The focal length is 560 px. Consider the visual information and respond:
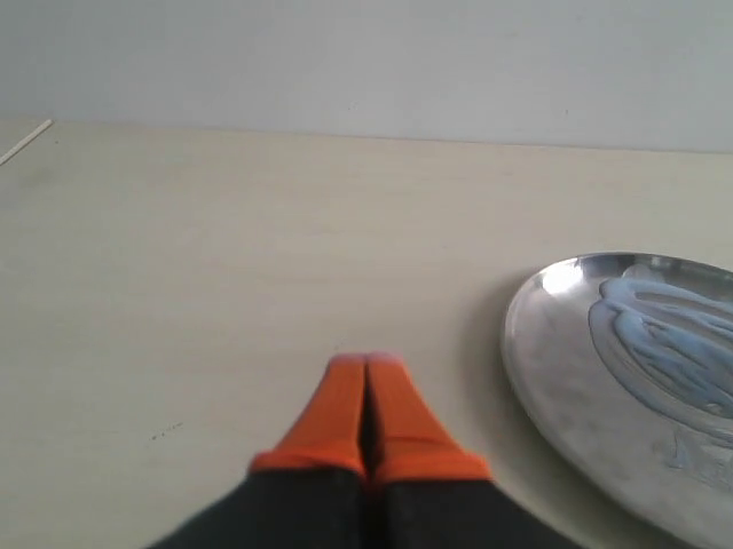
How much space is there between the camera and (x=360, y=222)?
494 mm

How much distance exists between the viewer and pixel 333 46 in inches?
22.92

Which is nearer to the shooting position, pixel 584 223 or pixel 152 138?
pixel 584 223

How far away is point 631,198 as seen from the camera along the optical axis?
0.560 meters

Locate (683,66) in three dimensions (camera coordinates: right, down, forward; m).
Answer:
(0.332, -0.190, 0.595)

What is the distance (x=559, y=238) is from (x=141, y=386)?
35.1cm

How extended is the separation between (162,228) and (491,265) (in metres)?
0.272

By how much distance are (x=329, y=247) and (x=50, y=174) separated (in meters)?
0.282

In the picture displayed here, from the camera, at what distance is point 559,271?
0.429m

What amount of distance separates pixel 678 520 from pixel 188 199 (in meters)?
0.427

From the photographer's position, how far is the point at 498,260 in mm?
459

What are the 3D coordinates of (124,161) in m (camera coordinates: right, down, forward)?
(-0.238, -0.086, 0.563)

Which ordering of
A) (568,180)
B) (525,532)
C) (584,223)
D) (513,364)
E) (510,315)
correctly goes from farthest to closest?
(568,180)
(584,223)
(510,315)
(513,364)
(525,532)

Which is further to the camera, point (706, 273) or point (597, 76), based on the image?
point (597, 76)

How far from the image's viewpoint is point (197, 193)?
518mm

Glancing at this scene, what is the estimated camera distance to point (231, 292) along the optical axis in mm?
406

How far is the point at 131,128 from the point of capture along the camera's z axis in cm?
62.9

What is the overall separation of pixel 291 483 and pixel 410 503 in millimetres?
15

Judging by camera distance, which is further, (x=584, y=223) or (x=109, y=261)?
(x=584, y=223)

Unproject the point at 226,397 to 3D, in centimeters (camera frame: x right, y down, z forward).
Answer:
(-8.0, 8.6, 32.8)

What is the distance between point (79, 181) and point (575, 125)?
0.516 meters

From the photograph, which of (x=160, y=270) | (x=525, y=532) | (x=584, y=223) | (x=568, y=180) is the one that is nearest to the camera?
(x=525, y=532)

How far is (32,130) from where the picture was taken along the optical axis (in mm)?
607
